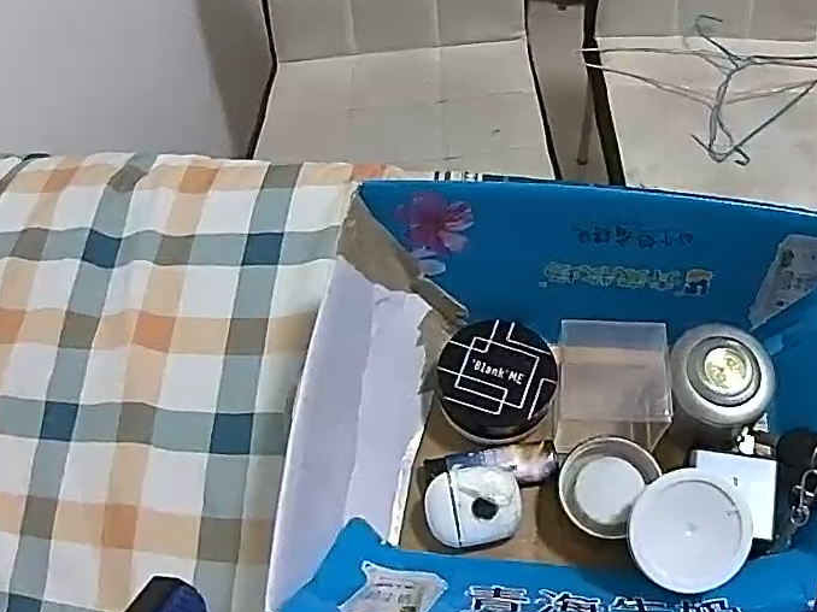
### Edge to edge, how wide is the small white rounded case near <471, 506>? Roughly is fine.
About 6 cm across.

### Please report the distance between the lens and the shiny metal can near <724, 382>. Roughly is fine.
Maybe 42 cm.

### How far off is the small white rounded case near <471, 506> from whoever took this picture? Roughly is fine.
About 41 cm.

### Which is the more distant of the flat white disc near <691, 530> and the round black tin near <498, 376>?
I think the round black tin.

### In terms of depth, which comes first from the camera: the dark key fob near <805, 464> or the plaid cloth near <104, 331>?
It looks like the dark key fob is nearer.

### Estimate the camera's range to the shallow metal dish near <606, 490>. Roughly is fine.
The depth is 42 cm.

